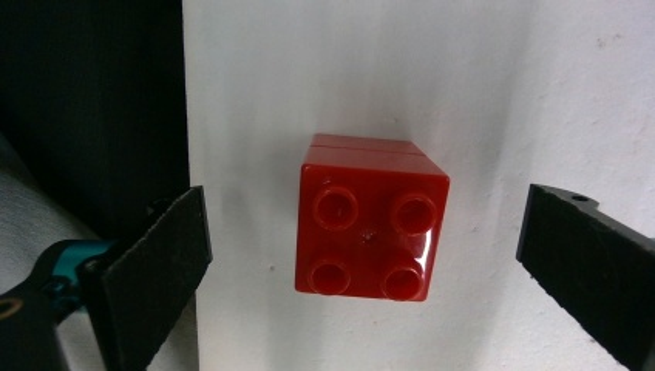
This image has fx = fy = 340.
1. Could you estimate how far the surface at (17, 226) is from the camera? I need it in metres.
0.195
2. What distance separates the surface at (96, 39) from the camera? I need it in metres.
0.189
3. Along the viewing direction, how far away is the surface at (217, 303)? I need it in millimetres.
123
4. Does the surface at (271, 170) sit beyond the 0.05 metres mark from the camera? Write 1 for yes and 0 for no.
1
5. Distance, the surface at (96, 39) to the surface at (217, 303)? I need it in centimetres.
17.0
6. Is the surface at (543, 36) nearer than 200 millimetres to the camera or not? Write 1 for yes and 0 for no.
1
